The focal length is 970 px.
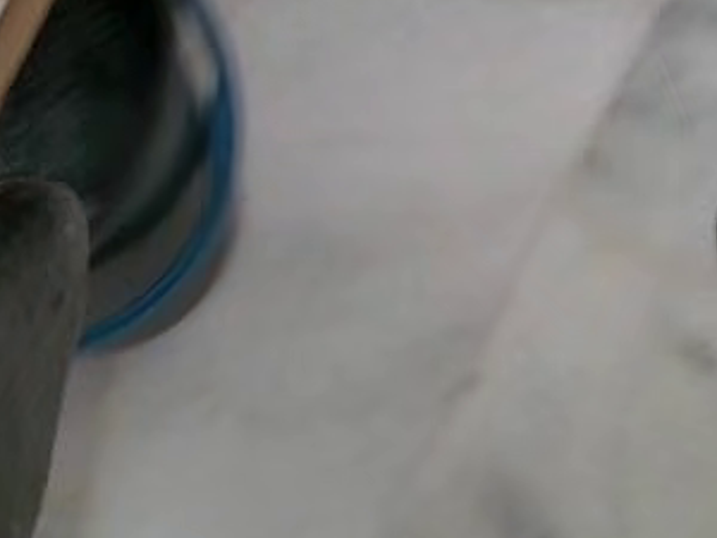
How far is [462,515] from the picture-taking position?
733 mm

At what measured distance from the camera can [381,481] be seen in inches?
29.20

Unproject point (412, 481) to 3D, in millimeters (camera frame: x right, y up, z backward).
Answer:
(35, -153, -740)

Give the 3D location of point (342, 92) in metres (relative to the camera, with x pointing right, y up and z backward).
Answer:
(-0.017, 0.149, -0.805)

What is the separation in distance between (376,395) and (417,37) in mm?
297

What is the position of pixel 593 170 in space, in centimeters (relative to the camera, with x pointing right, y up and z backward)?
(18.0, 7.8, -77.2)

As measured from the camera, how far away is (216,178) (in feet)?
2.025

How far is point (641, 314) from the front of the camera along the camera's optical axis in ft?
2.457

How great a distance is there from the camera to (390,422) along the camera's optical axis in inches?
29.50

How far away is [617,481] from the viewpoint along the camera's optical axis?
28.72 inches

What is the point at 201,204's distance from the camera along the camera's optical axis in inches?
24.11

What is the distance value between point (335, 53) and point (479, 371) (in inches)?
11.26

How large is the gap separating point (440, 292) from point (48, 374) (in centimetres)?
68.1

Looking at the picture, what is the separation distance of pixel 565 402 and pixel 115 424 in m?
0.343

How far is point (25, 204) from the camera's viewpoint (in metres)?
0.087

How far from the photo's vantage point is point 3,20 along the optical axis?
53.0 centimetres
